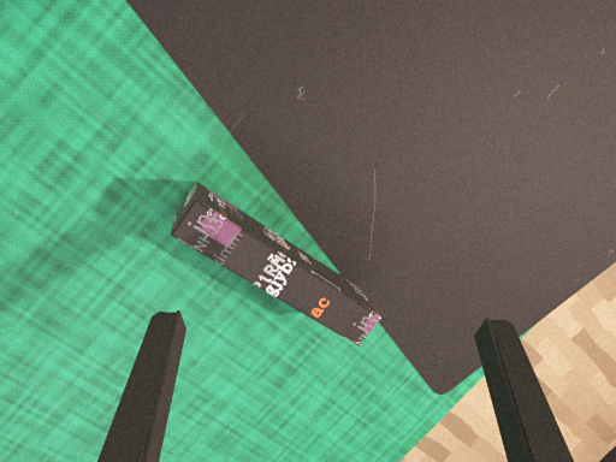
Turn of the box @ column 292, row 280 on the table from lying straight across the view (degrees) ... 37
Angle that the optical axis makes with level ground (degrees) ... 69
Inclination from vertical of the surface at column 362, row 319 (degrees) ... 90
